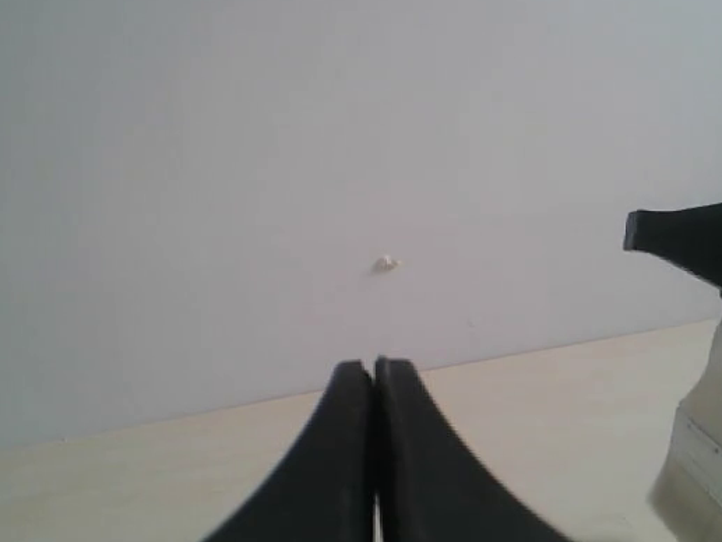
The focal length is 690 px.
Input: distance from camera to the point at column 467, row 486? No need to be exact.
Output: 3 in
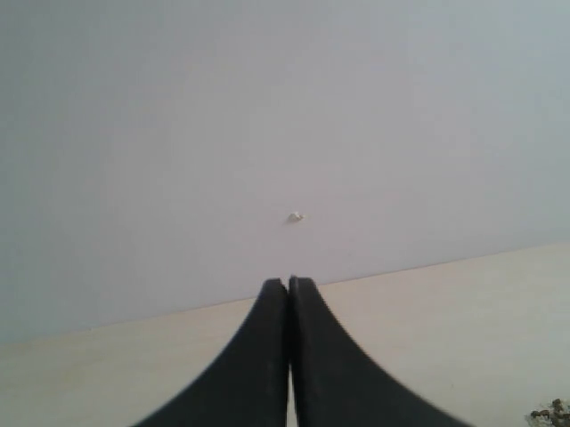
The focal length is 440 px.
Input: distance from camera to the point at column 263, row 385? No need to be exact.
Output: 3 in
